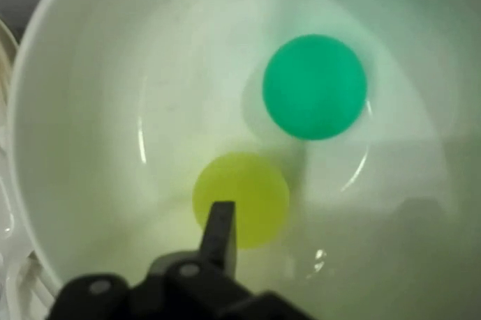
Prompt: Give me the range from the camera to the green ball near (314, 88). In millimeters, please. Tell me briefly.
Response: Depth: 204 mm.

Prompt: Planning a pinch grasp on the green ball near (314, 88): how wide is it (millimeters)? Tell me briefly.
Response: 42 mm

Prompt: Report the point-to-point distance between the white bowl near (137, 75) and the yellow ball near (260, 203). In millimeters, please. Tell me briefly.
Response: Close to 73 mm.

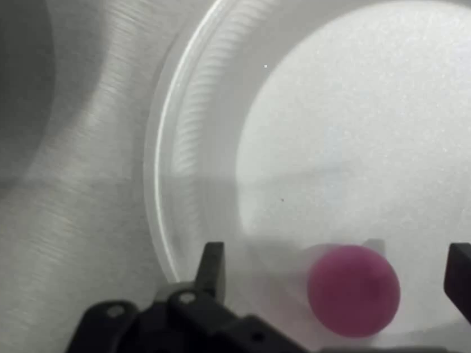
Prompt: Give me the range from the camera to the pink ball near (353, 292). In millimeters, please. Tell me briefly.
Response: Depth: 190 mm.

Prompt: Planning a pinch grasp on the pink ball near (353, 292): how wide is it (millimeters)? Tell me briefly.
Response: 44 mm

